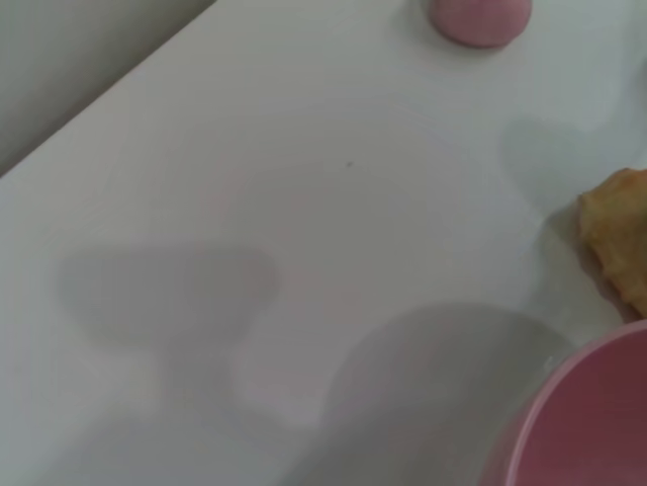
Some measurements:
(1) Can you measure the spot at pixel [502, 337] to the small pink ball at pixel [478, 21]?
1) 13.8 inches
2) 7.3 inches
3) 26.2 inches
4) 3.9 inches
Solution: 2)
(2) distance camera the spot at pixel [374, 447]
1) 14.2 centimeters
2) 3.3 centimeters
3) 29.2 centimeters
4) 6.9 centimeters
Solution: 3)
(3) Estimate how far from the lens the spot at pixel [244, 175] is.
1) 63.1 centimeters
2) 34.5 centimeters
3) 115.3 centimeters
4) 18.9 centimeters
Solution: 2)
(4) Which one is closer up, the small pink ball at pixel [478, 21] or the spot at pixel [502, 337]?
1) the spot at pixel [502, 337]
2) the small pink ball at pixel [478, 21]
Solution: 1)
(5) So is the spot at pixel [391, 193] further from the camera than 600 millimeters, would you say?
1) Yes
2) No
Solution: 2)
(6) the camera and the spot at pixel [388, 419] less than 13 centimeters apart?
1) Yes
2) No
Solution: 2)
